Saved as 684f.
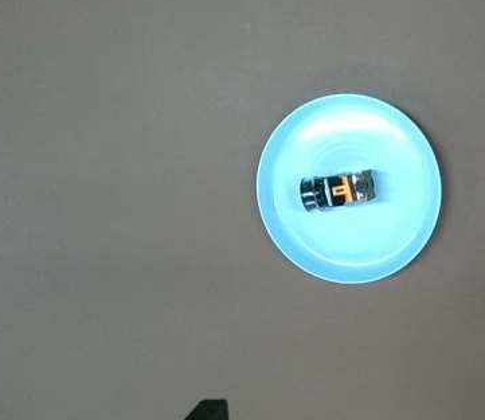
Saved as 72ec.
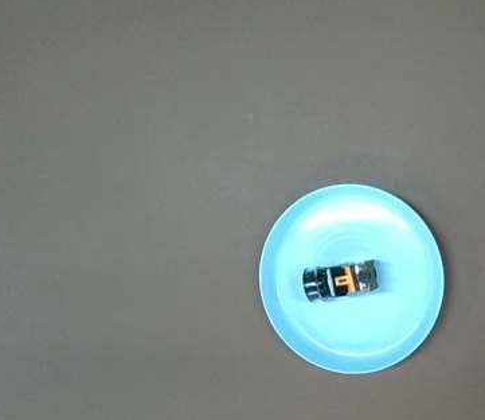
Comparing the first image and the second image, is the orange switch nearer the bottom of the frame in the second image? yes
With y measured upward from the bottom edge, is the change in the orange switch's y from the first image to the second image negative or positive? negative
